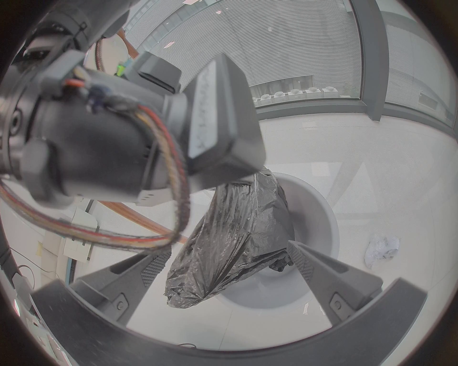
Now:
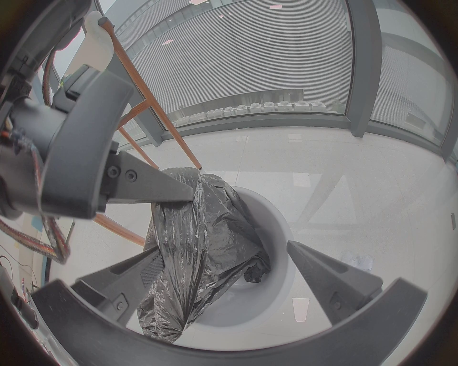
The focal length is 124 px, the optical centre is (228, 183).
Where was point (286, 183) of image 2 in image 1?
[306, 173]
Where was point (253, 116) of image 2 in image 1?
[265, 107]
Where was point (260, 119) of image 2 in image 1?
[272, 110]
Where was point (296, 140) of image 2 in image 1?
[311, 128]
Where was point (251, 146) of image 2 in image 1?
[266, 138]
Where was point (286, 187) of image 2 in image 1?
[306, 177]
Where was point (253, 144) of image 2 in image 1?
[269, 136]
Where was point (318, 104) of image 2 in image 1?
[330, 90]
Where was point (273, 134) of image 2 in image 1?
[287, 124]
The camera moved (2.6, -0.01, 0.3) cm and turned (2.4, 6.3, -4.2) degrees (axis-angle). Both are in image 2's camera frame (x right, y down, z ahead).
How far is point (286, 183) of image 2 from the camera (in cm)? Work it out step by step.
In image 1: (306, 173)
Lens distortion: too large to triangulate
Depth ≈ 45.6 cm
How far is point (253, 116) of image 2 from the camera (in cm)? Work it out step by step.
In image 1: (265, 107)
Lens distortion: too large to triangulate
Depth ≈ 74.5 cm
